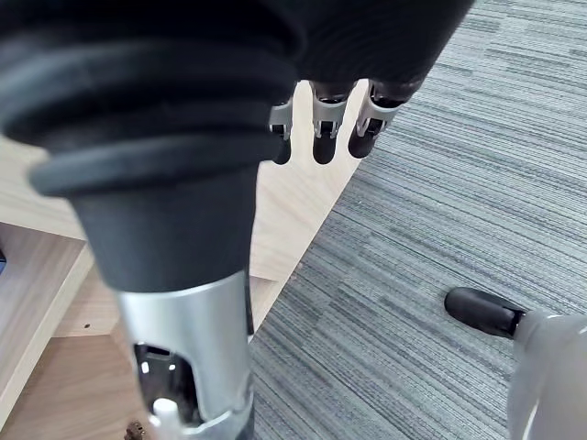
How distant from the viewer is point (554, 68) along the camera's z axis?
563 mm

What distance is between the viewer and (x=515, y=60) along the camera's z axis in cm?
59.9

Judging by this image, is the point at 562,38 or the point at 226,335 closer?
the point at 226,335

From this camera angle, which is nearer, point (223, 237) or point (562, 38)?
point (223, 237)

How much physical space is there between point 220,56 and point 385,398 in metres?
0.65

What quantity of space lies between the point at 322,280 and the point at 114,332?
55.6cm

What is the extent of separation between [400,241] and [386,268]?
0.07 m

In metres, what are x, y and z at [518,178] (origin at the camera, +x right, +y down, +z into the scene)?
(0.468, -0.104, 0.547)

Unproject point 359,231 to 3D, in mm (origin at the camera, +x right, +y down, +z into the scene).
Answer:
(175, 2, 650)

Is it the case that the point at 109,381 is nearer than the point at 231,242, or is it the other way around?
the point at 231,242

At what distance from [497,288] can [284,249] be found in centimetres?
41.2

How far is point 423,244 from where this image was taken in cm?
58.8

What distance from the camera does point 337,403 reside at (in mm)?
571

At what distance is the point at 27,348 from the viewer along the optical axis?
0.913 ft

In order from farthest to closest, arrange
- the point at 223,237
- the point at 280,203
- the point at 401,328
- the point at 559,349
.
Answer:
the point at 401,328 → the point at 280,203 → the point at 559,349 → the point at 223,237

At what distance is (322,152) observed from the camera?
7.54 inches

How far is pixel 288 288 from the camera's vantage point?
681 millimetres

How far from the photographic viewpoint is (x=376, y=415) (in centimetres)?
53.8

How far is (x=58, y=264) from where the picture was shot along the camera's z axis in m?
0.28

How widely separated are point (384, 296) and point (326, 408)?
0.26 metres

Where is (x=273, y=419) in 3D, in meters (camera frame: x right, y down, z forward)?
(-0.024, 0.418, 0.611)

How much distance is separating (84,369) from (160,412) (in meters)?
0.69

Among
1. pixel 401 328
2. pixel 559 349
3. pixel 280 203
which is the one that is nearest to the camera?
pixel 559 349
